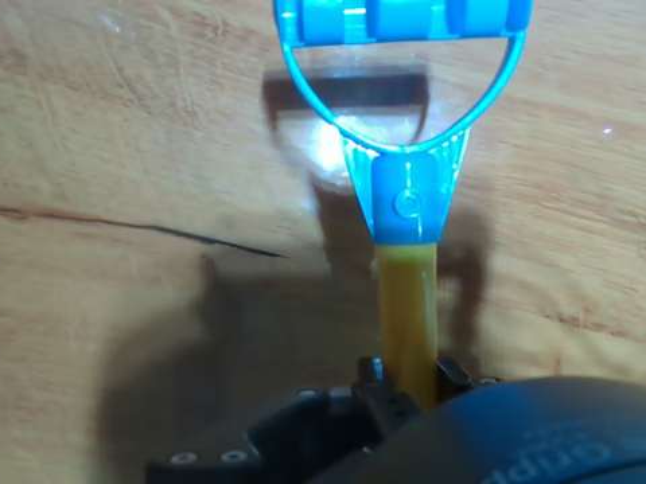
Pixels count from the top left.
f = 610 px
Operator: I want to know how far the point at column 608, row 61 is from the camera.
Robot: approx. 0.300 m
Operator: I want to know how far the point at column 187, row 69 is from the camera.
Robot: approx. 0.292 m
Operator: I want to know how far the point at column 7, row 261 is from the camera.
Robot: approx. 0.295 m
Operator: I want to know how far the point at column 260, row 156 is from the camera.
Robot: approx. 0.296 m
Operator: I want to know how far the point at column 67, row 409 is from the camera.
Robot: approx. 0.301 m
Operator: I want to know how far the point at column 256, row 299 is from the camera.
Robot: approx. 0.302 m
